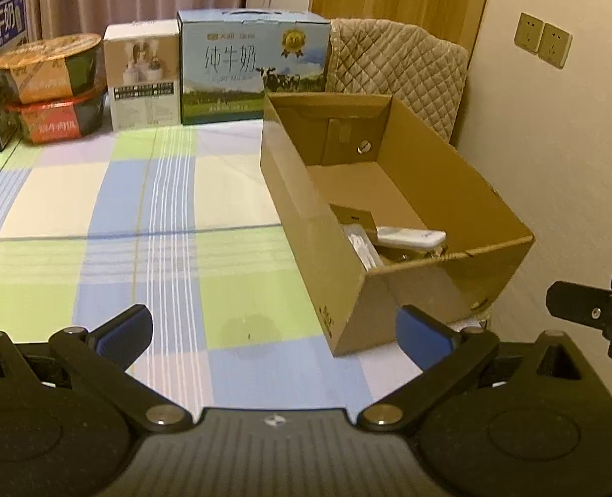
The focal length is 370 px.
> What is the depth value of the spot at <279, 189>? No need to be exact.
19 inches
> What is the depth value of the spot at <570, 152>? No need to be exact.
26 inches
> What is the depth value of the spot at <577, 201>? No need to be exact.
26 inches
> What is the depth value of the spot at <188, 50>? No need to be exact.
21 inches
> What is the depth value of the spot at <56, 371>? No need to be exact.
3 inches
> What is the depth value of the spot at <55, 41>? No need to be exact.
18 inches
